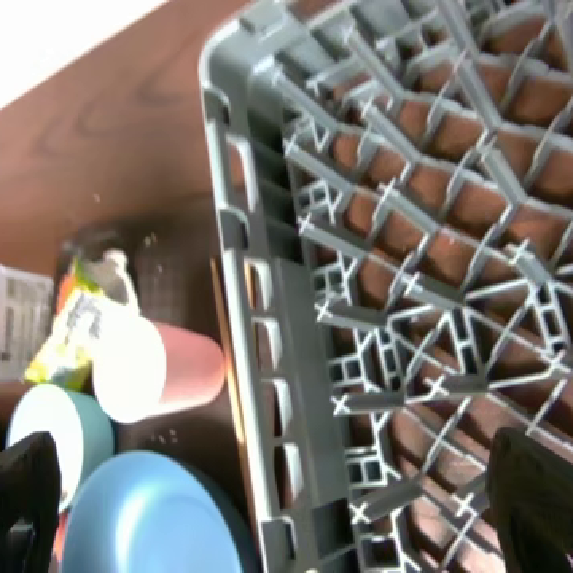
Question: Suppose someone at the camera is told the light blue cup at pixel 56,411 is leftward of the pink cup at pixel 159,363. Were they told the truth?
Answer: yes

Question: In a horizontally flipped copy of this photo, which side of the pink cup at pixel 159,363 would the light blue cup at pixel 56,411 be on: right or left?
Answer: right

